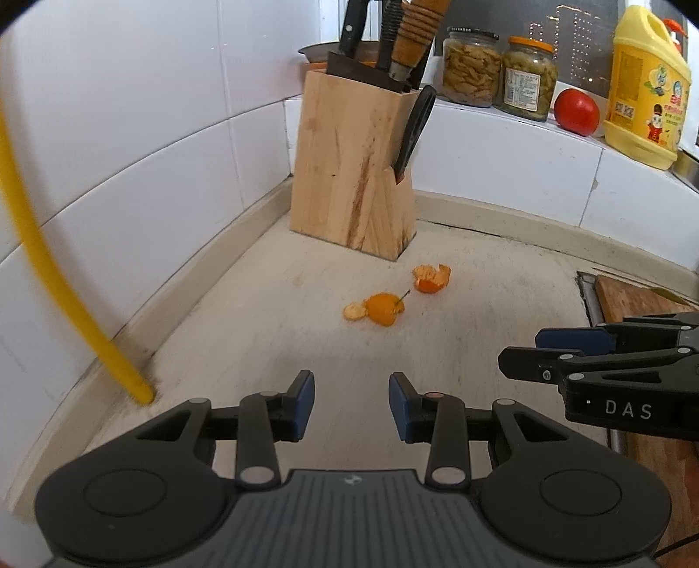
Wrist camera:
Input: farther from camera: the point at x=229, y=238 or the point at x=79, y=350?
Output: The point at x=229, y=238.
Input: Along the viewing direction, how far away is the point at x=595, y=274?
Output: 36.5 cm.
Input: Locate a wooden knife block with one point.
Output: x=354, y=175
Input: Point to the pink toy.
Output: Pink toy not found.
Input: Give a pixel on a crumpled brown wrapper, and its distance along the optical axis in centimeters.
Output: No crumpled brown wrapper in view.
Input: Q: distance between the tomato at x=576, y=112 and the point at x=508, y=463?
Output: 45.5 cm.
